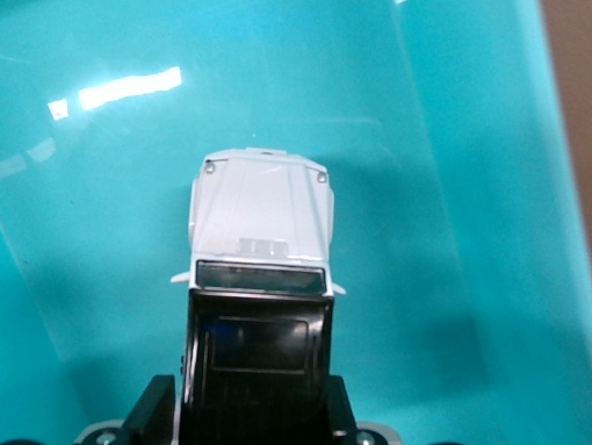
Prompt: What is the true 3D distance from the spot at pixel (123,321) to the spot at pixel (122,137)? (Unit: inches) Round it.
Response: Roughly 4 inches.

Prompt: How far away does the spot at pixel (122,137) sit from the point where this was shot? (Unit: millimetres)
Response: Maybe 218 millimetres.

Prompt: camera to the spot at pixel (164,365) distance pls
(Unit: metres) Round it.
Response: Somewhere near 0.24 metres.

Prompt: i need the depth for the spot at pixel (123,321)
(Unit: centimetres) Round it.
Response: 24 centimetres from the camera.

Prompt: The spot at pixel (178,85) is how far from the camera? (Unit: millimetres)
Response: 212 millimetres or so.

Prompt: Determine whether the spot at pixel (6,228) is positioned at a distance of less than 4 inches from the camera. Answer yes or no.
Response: no

